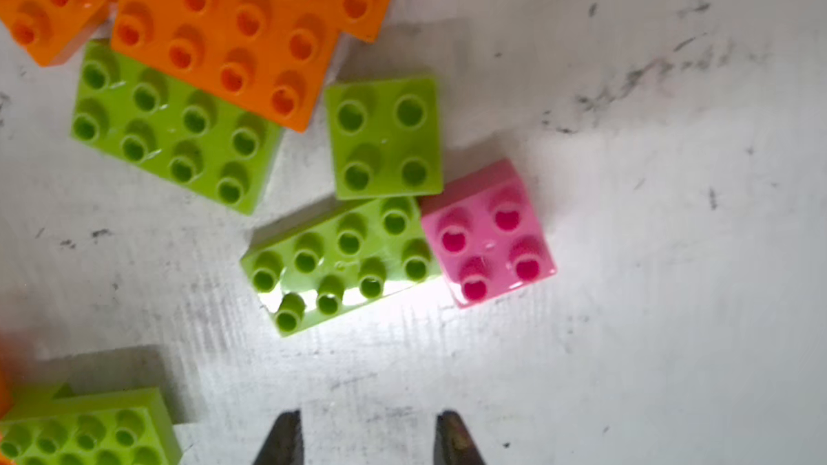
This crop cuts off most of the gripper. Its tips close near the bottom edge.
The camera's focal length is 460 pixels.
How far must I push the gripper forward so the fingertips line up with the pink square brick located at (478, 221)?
5.8 centimeters.

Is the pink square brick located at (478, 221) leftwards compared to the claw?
Nope.

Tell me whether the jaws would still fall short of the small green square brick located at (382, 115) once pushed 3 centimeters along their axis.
Yep.

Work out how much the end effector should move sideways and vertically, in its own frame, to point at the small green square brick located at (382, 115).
Right 0.5 centimeters and up 4.5 centimeters.

